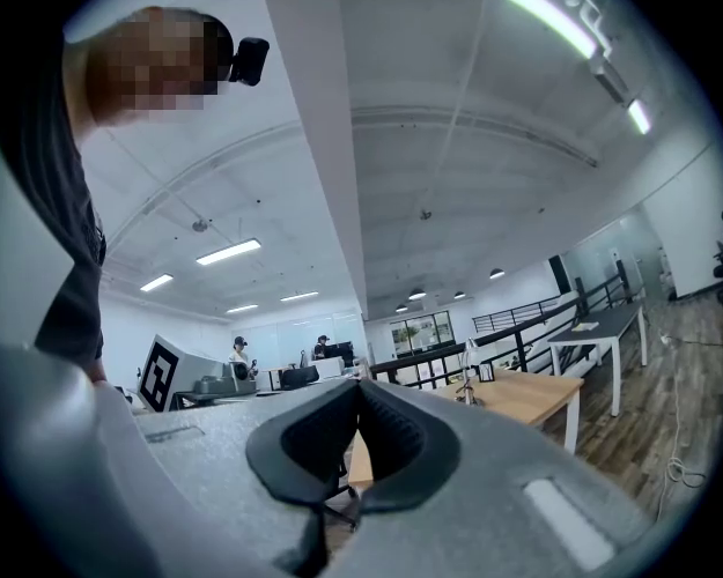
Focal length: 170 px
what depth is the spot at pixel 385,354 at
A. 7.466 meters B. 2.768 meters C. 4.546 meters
A
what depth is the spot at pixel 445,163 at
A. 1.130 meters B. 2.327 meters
B
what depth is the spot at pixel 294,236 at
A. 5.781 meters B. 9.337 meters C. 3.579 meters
C
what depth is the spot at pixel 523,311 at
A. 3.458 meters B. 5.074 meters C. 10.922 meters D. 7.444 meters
B
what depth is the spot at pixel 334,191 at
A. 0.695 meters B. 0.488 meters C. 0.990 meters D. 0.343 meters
C
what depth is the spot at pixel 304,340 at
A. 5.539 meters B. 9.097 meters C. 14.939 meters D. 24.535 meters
A
